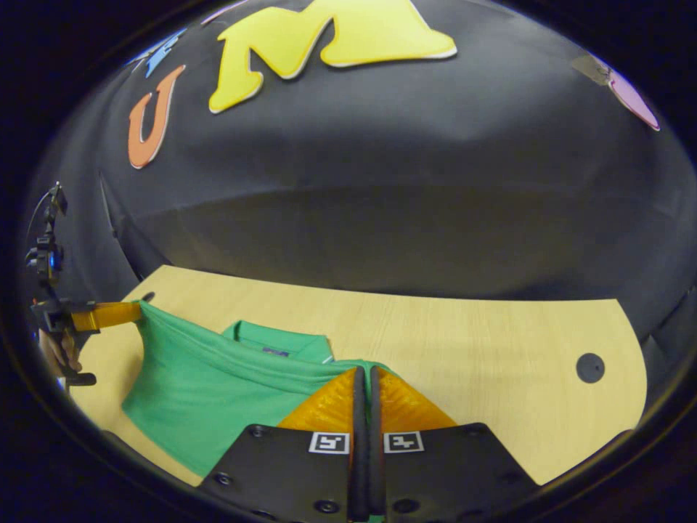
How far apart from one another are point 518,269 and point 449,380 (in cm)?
18.0

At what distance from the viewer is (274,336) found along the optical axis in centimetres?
27.8

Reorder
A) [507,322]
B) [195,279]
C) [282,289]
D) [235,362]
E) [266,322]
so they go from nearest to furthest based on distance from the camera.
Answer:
[235,362]
[507,322]
[266,322]
[282,289]
[195,279]

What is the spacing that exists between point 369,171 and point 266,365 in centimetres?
25.4

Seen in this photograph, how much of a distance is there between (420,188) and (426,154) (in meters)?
0.043

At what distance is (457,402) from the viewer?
0.169 metres

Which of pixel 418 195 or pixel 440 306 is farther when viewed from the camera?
pixel 440 306

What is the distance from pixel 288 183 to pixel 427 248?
7.59 inches

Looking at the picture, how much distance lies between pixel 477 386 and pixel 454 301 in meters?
0.148

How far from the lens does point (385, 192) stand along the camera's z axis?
0.788ft

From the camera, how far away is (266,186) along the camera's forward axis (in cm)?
27.9

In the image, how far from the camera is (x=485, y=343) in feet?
0.736

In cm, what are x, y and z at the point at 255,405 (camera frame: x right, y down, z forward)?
(-9.8, 16.5, 18.0)

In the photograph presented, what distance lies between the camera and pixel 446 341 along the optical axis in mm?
243

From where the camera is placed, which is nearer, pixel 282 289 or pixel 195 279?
pixel 282 289

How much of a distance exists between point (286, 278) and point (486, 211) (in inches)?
12.63

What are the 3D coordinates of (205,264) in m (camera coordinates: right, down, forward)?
(-0.326, 0.004, 0.456)

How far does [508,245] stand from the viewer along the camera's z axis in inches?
8.98

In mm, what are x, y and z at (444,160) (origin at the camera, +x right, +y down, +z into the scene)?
(93, -114, 196)

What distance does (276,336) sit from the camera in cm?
27.8

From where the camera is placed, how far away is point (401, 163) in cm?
21.3

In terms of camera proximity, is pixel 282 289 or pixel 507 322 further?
pixel 282 289

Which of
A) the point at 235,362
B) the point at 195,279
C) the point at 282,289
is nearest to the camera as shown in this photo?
the point at 235,362
